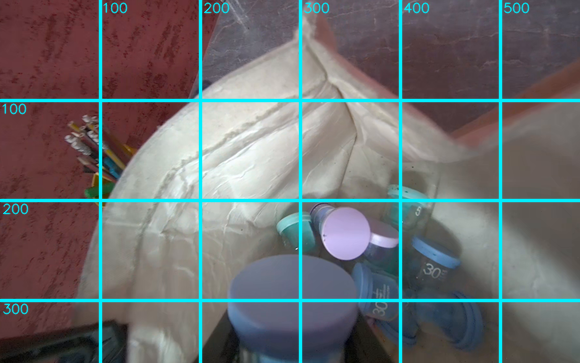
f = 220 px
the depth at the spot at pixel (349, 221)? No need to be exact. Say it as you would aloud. Two hundred nine millimetres.
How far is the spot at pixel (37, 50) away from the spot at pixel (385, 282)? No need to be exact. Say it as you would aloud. Five hundred thirty-six millimetres.
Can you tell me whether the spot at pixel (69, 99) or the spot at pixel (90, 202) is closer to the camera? The spot at pixel (69, 99).
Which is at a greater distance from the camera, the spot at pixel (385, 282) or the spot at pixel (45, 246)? The spot at pixel (45, 246).
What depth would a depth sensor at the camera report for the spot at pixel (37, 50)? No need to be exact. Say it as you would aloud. Three hundred eleven millimetres.
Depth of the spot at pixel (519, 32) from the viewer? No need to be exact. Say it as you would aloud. Two hundred sixty-nine millimetres.
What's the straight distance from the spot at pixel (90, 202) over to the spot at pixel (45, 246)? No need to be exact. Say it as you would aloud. Eighty-six millimetres.
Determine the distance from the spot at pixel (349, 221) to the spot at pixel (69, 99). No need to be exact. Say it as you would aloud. Four hundred sixty-eight millimetres.
